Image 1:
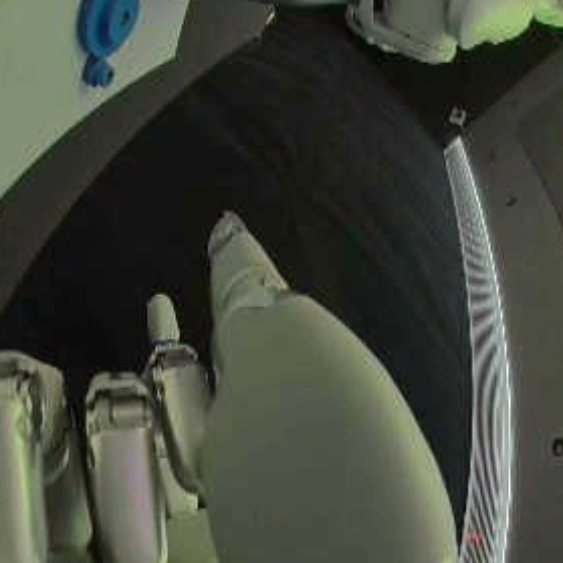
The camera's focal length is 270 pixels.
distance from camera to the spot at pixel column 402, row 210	1.38 metres
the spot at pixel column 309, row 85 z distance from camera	1.40 metres
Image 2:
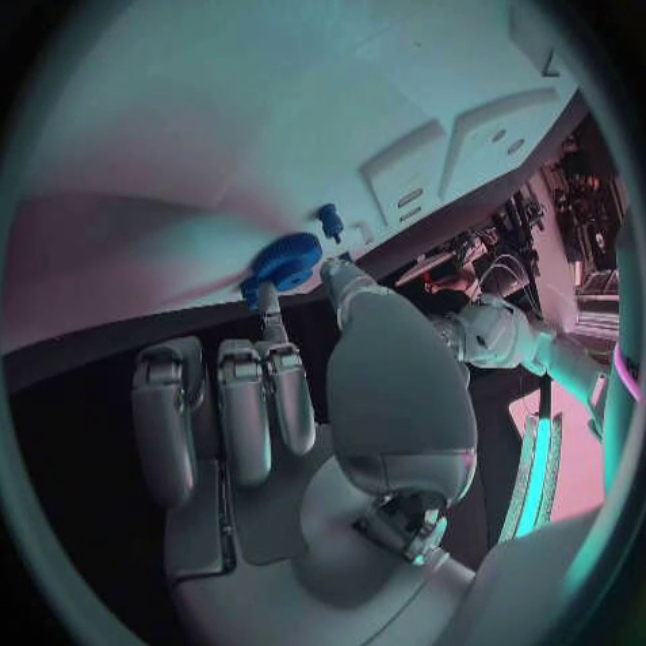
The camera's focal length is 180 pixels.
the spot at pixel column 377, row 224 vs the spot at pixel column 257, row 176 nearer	the spot at pixel column 257, row 176
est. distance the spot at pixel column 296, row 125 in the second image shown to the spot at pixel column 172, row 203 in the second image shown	0.05 metres
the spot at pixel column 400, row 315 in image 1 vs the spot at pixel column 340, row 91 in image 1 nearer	the spot at pixel column 400, row 315 in image 1
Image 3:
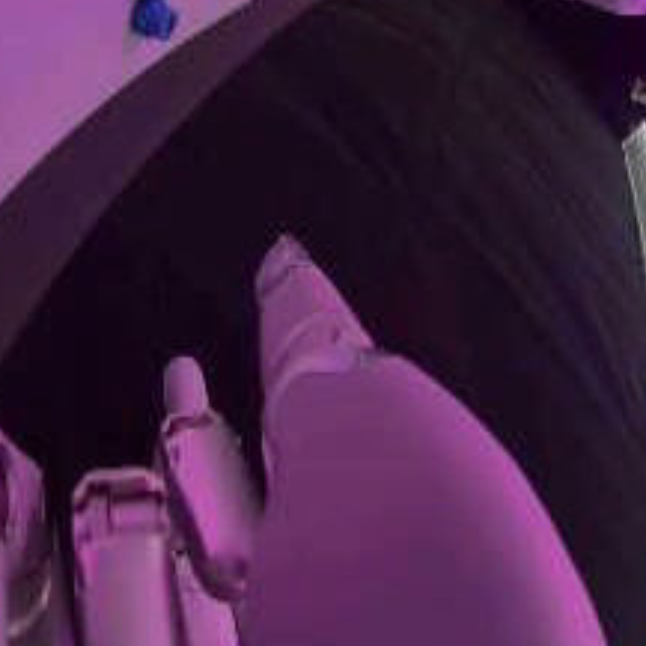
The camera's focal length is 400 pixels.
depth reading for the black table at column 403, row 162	0.99 metres
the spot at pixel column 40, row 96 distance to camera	0.16 metres
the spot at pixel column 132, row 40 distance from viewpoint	0.21 metres
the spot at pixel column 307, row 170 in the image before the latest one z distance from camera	0.07 metres
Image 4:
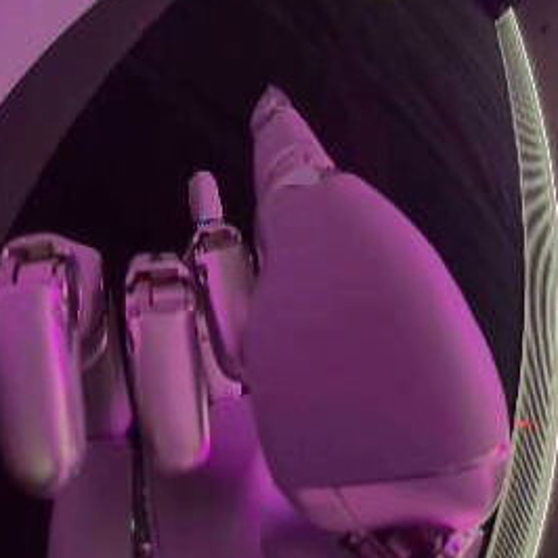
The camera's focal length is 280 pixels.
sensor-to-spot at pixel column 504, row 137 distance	1.22 metres
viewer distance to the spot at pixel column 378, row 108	0.82 metres
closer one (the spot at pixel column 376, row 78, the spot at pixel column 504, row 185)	the spot at pixel column 376, row 78
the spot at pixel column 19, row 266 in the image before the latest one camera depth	0.21 metres
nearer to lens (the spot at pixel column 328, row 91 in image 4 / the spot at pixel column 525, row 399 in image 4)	the spot at pixel column 328, row 91 in image 4
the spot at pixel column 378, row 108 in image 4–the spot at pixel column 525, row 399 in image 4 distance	1.12 metres
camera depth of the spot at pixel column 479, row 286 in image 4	0.89 metres
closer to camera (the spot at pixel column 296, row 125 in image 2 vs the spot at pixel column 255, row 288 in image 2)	the spot at pixel column 296, row 125 in image 2
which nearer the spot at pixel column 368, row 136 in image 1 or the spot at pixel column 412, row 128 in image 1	the spot at pixel column 368, row 136 in image 1
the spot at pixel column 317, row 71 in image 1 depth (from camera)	1.56 metres
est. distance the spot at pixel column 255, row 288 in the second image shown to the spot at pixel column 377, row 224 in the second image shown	0.13 metres
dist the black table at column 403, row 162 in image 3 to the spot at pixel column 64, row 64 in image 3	0.92 metres
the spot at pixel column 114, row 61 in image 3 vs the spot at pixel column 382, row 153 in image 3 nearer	the spot at pixel column 114, row 61 in image 3
